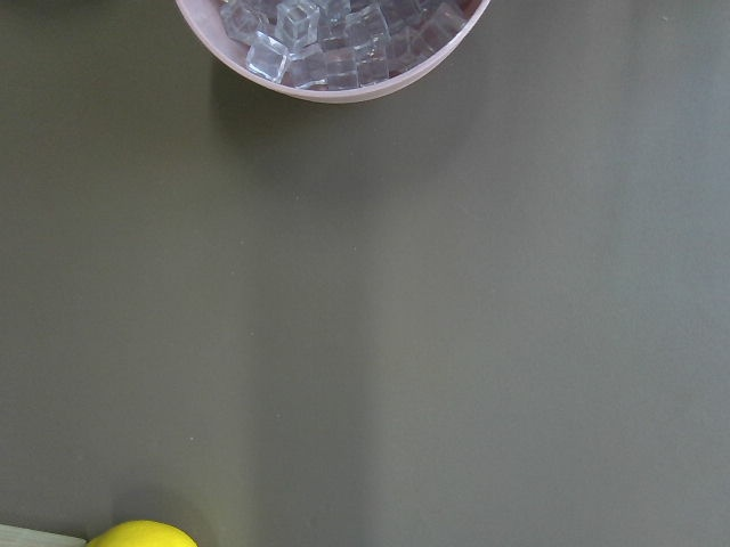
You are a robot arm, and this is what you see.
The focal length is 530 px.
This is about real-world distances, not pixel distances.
How far is the point at x=656, y=89 from the point at x=459, y=261? about 18.0 cm
What's the camera depth reading for the point at x=323, y=300? about 39.3 cm
What distance separates the point at x=587, y=352 from the camera? about 37.4 cm
The point at x=625, y=233: more than 90 cm from the lens or not? no
distance from the point at x=323, y=300 to the point at x=359, y=449? about 11.5 cm
